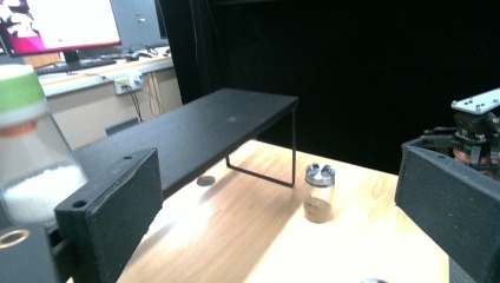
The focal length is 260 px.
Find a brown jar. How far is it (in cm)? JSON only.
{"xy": [318, 195], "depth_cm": 50.2}
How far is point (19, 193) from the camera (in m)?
0.218
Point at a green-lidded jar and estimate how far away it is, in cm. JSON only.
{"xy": [28, 146], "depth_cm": 20.9}
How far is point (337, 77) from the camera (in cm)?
117.5
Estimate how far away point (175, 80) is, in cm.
187.5
